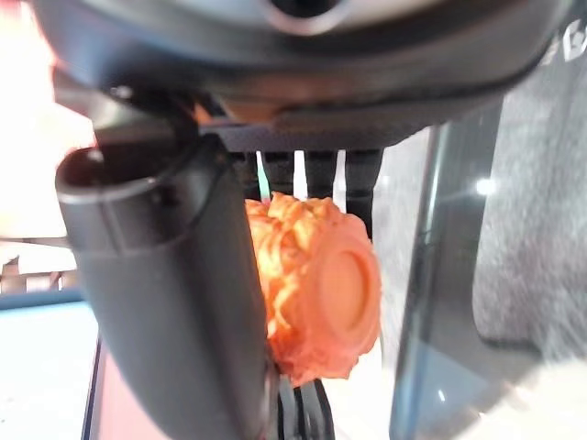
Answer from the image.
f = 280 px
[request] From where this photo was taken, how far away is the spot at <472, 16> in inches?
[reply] About 1.5in.
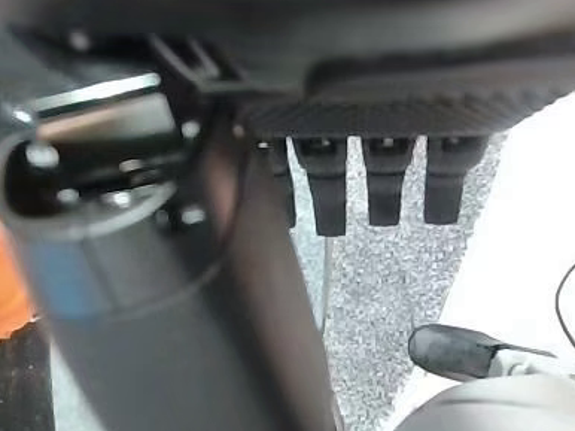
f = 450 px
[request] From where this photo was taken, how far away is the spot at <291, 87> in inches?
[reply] About 2.2in.
